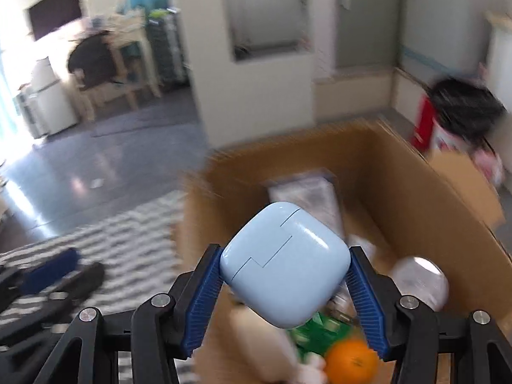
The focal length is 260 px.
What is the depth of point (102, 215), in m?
1.057
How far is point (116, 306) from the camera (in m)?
0.255
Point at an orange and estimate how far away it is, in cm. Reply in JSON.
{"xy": [352, 364], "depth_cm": 20.2}
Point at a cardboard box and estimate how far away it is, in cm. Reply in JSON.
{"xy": [397, 203], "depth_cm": 33.4}
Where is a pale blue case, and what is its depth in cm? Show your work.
Position in the image: (284, 264)
Edges: (249, 306), (321, 222)
Span in pixels = sqrt((321 - 249)**2 + (306 - 222)**2) = 111 px
Actual span ~ 4.6 cm
Depth = focal length * actual span / span in pixels = 260 * 4.6 / 111 = 10.8 cm
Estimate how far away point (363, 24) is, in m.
1.200
